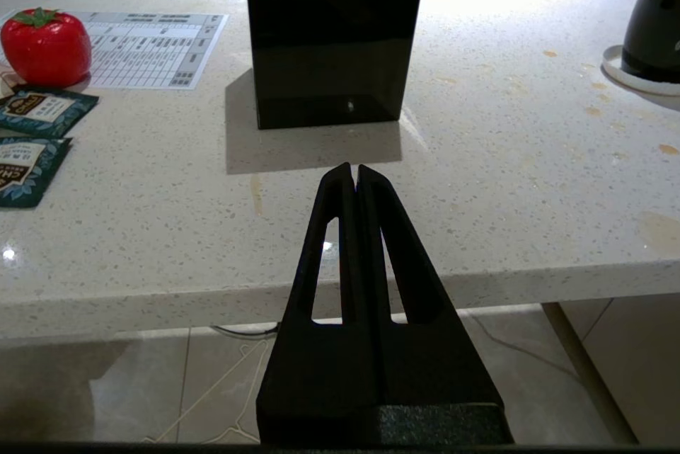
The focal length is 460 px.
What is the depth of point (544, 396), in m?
1.123
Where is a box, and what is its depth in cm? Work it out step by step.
Location: (335, 30)
Edge pixels: (250, 36), (413, 36)
Size in pixels = 413 − 250 = 163 px
True size ≈ 13.6 cm
Depth = focal length × true size ÷ size in pixels = 460 × 13.6 ÷ 163 = 38.4 cm
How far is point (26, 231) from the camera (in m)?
0.327
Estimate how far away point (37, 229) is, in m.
0.328
